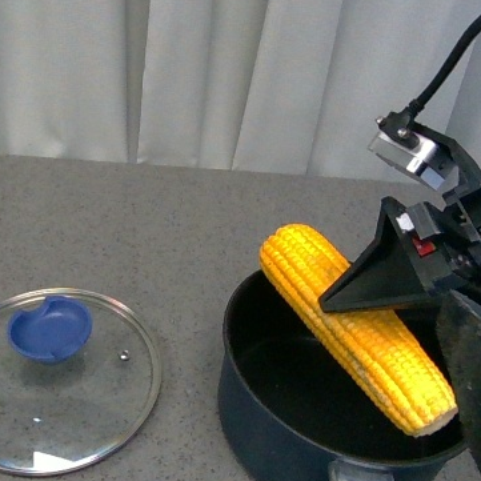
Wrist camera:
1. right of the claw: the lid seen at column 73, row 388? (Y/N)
N
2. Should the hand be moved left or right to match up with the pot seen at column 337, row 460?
right
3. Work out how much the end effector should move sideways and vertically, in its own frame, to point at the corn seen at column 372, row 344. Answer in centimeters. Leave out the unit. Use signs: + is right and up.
(10.9, -15.1)
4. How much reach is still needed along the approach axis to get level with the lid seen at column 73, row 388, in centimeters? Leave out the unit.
20.7
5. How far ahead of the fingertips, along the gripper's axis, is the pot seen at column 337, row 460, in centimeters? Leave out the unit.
10.5
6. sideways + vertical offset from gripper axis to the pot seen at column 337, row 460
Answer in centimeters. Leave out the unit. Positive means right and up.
(8.7, -20.0)
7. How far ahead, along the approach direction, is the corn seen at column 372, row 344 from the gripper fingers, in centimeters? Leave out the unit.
14.4
